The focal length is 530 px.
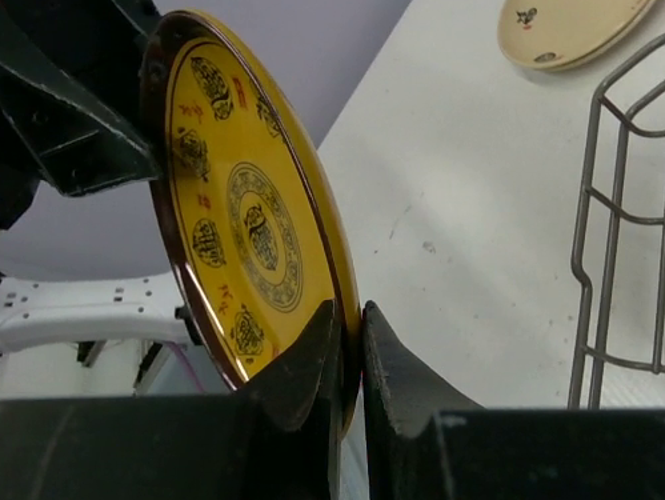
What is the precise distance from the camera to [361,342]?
12.5cm

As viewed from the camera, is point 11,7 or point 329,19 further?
point 329,19

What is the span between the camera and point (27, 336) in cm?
52.8

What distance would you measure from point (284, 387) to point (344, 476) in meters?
0.452

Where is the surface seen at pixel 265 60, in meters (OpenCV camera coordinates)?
(-0.092, -0.262, 0.719)

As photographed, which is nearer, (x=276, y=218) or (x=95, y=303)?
(x=276, y=218)

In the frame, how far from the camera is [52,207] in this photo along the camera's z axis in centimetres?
74.7

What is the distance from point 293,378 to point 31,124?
0.208 meters

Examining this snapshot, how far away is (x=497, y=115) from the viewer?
48.5 centimetres

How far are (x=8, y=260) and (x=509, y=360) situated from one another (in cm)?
71.2

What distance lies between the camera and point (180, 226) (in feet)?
0.760

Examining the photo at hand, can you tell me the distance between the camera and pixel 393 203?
22.66 inches

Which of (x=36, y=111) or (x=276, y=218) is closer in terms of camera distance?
(x=276, y=218)

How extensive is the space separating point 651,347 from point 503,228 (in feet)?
0.509

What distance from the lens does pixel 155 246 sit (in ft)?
2.713

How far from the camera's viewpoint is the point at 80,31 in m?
0.249

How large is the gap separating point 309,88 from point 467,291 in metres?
0.438

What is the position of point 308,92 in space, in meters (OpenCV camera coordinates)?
(-0.035, -0.231, 0.763)

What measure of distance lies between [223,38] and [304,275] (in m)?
0.075

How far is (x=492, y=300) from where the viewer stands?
0.422 meters

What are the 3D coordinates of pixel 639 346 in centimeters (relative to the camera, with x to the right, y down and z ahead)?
(19.1, 6.0, 31.8)

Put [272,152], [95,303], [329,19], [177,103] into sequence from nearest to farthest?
1. [272,152]
2. [177,103]
3. [95,303]
4. [329,19]

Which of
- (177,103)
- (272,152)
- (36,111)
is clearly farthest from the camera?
(36,111)
